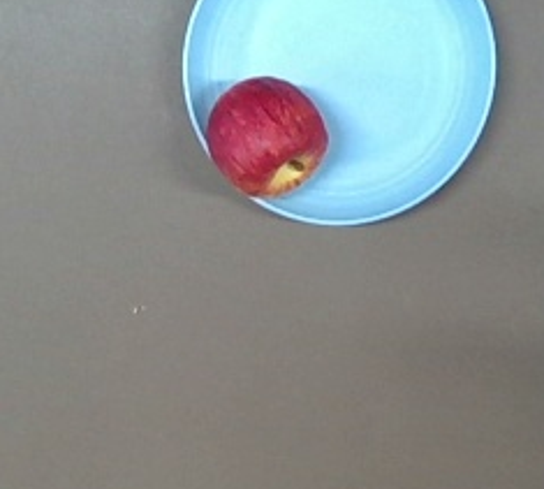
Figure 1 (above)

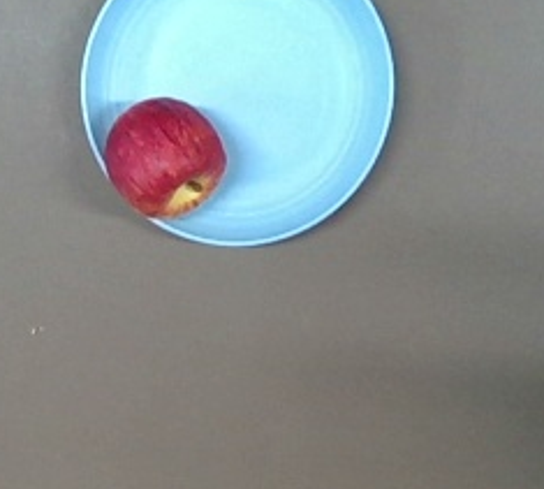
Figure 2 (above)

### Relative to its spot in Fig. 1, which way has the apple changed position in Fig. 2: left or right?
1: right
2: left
2: left

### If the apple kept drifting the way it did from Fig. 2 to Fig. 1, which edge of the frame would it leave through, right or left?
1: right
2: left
1: right

